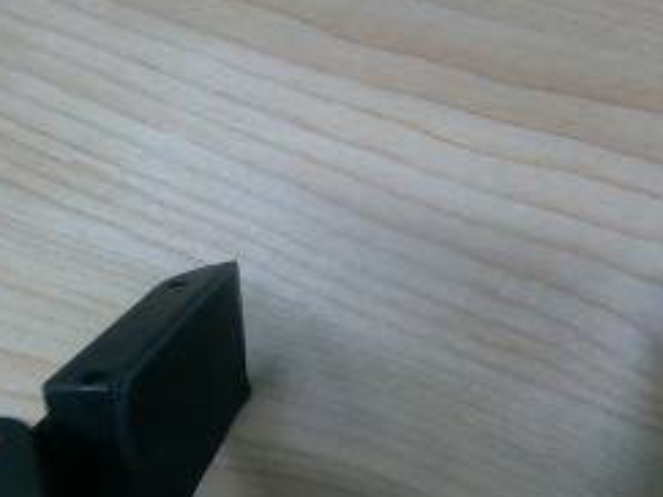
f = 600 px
Q1. How far is the surface at (216,126) from the surface at (560,28)?
Options: 8.4 cm | 12.8 cm
A1. 8.4 cm

Q2. is the surface at (609,462) further away than 7 cm from cam
Options: Yes | No
A2. Yes

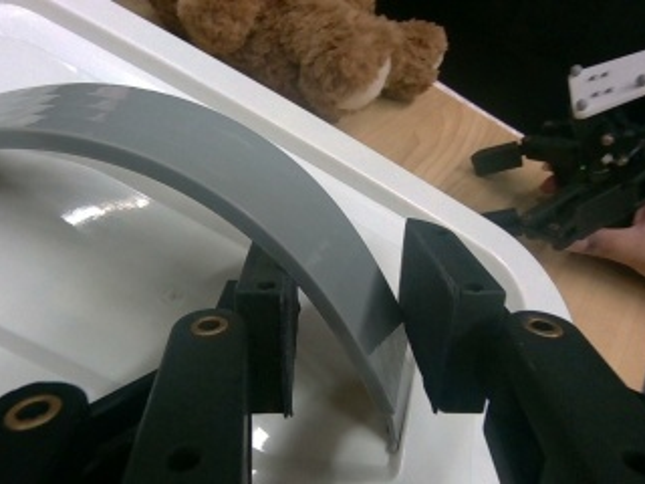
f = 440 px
Q3. How far is the surface at (567,269) from the surface at (541,33)?
Options: 181.7 cm | 86.7 cm
A3. 86.7 cm

Q4. is the surface at (541,33) further away than 230 cm from cam
Options: No | Yes
A4. No

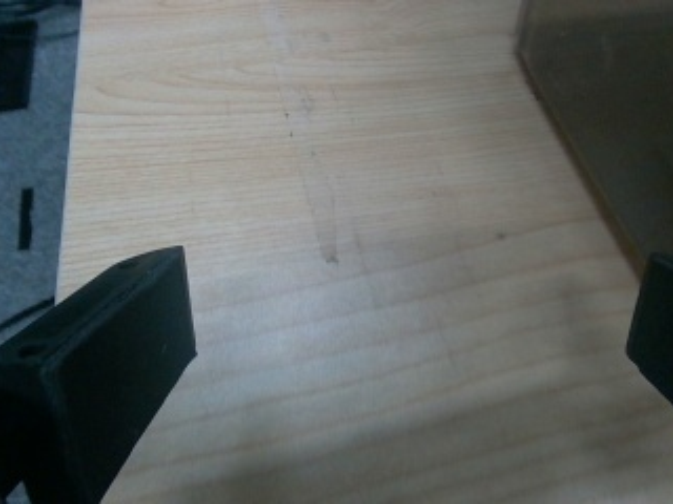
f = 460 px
Q5. How far is the surface at (89,347) from the surface at (430,47)?
Options: 12.5 cm | 17.8 cm
A5. 17.8 cm

Q6. is the surface at (108,465) further away than 3.1 cm from cam
Options: No | Yes
A6. Yes

